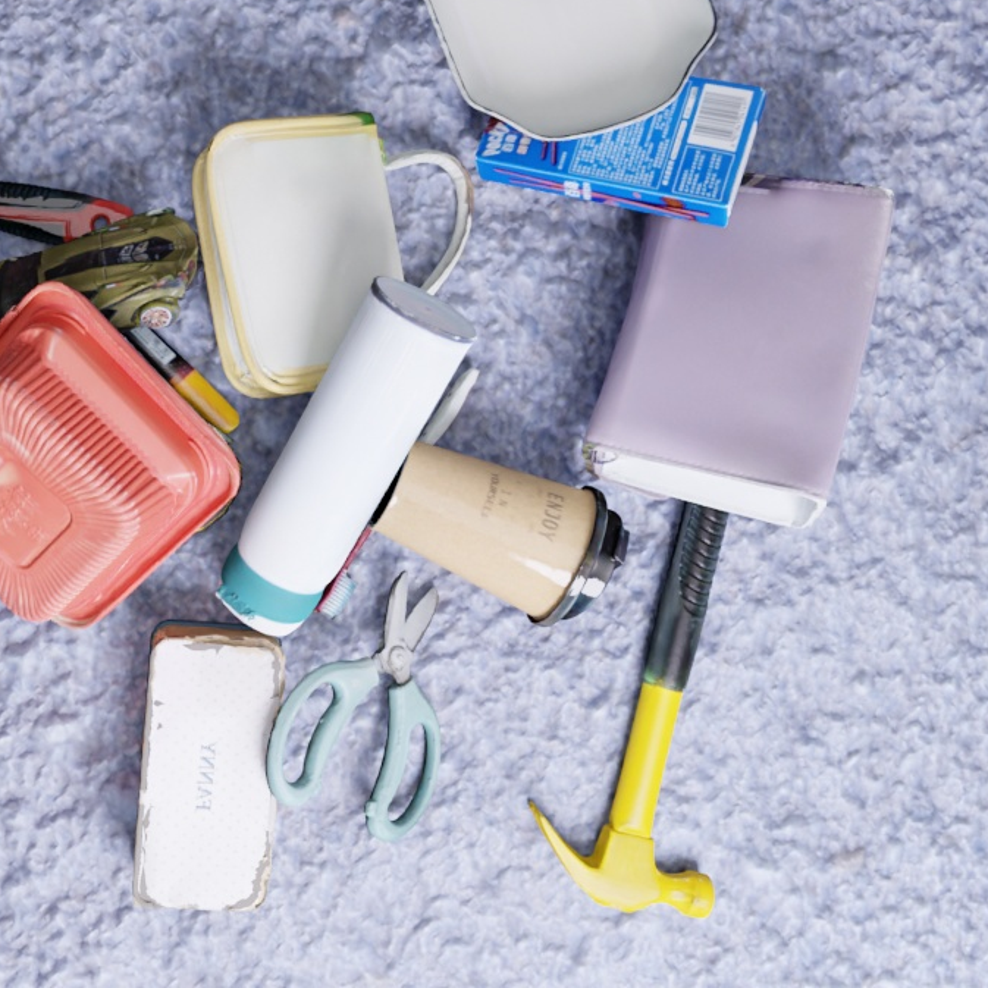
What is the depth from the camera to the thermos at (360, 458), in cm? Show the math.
Opposite edges: (431, 294), (247, 625)
Actual size across the view ≈ 22.4 cm
Apparent size = √((431 − 247)² + (625 − 294)²) = 379 px
Focal length ≈ 1350 px
Distance from the camera = focal length × actual size ÷ apparent size = 1350 × 22.4 ÷ 379 = 79.8 cm
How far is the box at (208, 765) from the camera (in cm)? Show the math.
Opposite edges: (221, 625), (199, 909)
Actual size across the view ≈ 17.6 cm
Apparent size = √((221 − 199)² + (909 − 625)²) = 285 px
Distance from the camera = focal length × actual size ÷ apparent size = 1350 × 17.6 ÷ 285 = 83.4 cm
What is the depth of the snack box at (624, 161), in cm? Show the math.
Opposite edges: (488, 122), (744, 170)
Actual size across the view ≈ 15.9 cm
Apparent size = √((744 − 488)² + (170 − 122)²) = 260 px
Distance from the camera = focal length × actual size ÷ apparent size = 1350 × 15.9 ÷ 260 = 82.6 cm
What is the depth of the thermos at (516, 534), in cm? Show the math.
Opposite edges: (404, 463), (608, 580)
Actual size across the view ≈ 14.4 cm
Apparent size = √((608 − 404)² + (580 − 463)²) = 235 px
Distance from the camera = focal length × actual size ÷ apparent size = 1350 × 14.4 ÷ 235 = 82.7 cm
